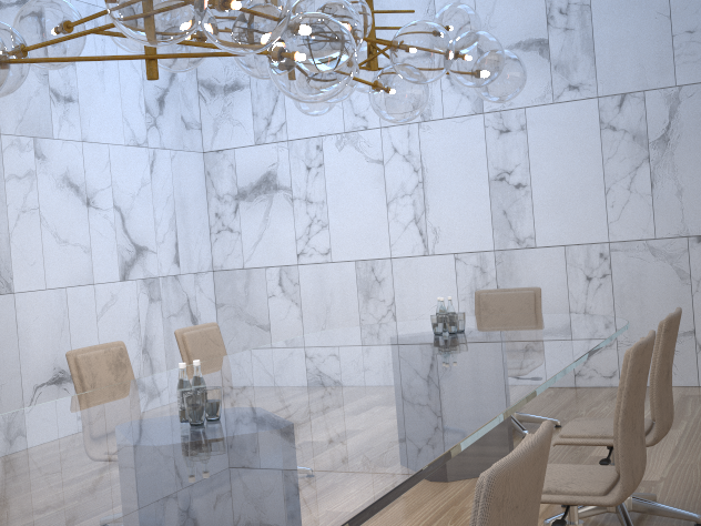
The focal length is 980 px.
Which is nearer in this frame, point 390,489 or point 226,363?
point 390,489

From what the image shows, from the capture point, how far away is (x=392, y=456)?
2.71 metres

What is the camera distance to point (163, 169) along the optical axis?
31.3 ft

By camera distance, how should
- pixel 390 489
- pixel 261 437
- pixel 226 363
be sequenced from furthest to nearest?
1. pixel 226 363
2. pixel 261 437
3. pixel 390 489

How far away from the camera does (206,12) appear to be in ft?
9.15

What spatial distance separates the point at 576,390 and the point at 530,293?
5.71 ft

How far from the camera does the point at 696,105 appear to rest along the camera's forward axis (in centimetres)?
835

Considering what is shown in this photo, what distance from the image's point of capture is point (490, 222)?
9077 millimetres

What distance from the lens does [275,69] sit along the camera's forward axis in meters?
3.02

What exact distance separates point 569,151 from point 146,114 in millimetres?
3928

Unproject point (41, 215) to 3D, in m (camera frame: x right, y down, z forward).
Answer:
(-2.52, -0.39, 7.87)

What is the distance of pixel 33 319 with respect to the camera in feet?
25.3

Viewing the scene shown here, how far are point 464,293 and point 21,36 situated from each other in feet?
20.5

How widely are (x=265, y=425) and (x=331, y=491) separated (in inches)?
38.3

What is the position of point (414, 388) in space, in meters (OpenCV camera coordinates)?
(0.25, 0.50, 3.90)

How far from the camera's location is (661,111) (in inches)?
333

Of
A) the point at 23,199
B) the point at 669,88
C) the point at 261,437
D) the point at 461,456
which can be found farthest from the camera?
the point at 669,88

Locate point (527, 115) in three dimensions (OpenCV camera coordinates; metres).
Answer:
(1.56, -1.31, 8.90)

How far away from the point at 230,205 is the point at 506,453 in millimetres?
5061

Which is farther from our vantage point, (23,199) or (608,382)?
(608,382)

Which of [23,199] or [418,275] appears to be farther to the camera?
[418,275]

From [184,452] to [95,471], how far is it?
29cm

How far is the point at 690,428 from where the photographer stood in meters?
6.81
